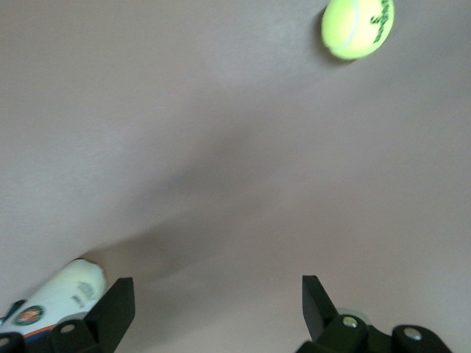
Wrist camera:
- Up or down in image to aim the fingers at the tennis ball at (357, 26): up
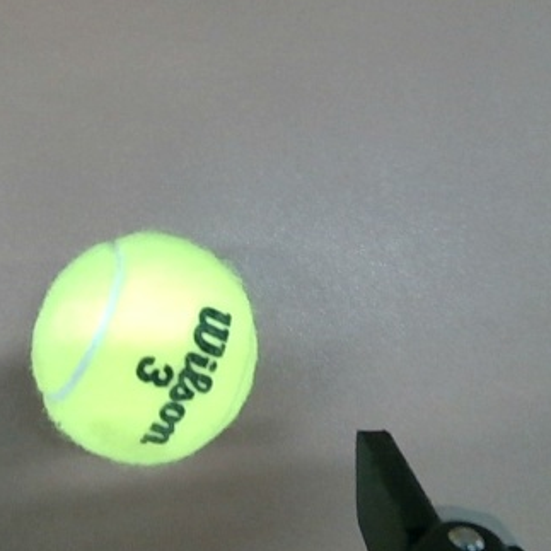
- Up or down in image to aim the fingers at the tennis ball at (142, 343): up
